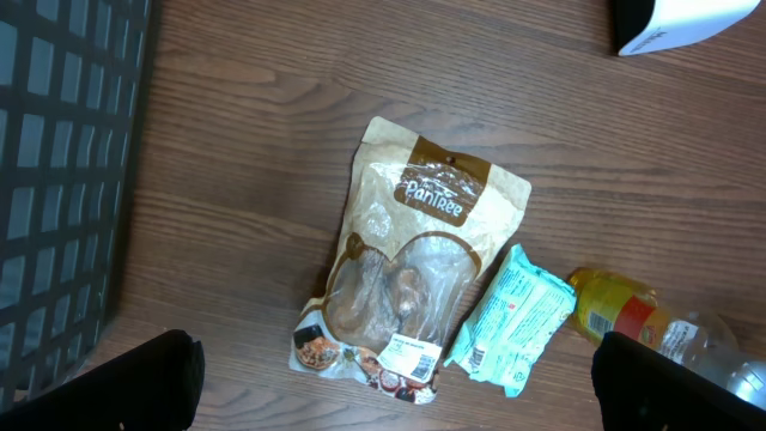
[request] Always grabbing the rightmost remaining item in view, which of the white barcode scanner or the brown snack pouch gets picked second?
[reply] the brown snack pouch
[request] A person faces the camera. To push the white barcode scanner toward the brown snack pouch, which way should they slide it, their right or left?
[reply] right
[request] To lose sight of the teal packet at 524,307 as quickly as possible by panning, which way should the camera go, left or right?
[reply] left
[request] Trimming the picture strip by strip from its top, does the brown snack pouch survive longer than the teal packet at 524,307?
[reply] no
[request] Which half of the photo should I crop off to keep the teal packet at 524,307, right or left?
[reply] left
